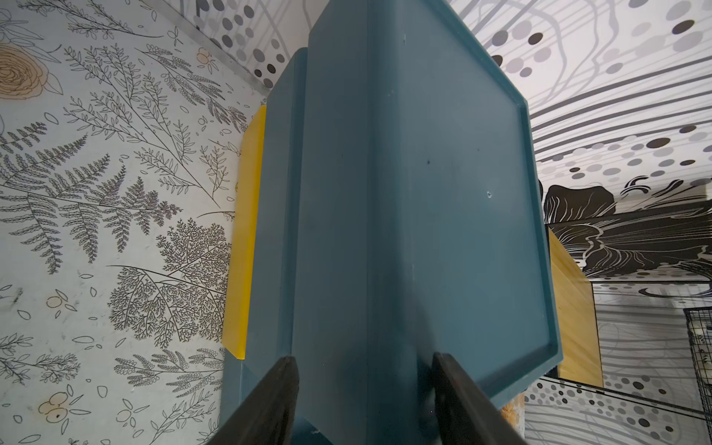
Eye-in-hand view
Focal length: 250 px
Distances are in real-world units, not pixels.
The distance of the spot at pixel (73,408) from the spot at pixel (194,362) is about 0.07 m.
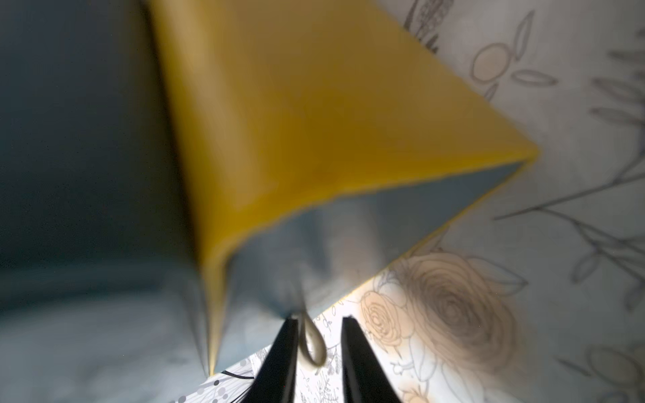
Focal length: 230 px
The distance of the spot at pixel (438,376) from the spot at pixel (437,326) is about 0.02 m.
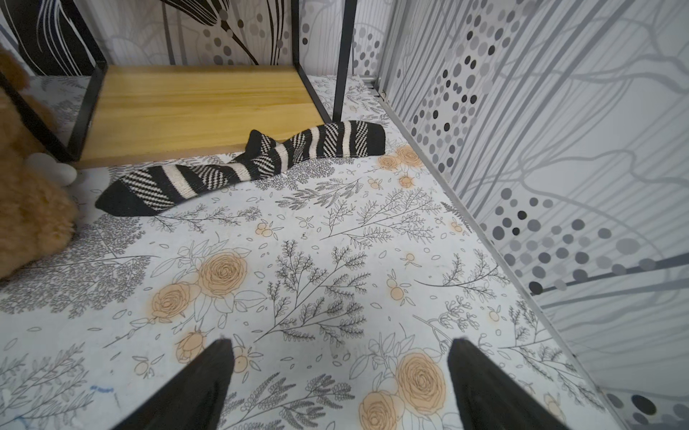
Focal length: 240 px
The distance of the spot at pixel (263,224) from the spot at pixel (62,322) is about 0.16 m.
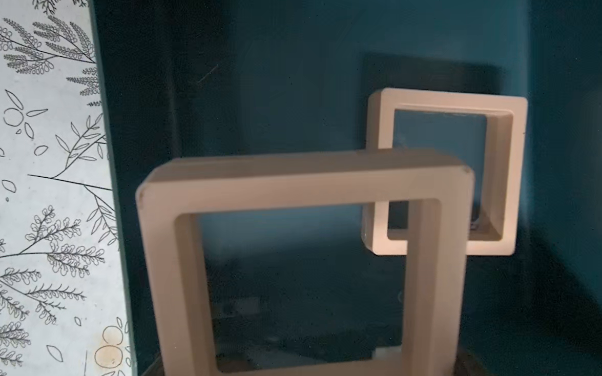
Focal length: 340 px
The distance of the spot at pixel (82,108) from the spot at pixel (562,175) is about 0.23 m.
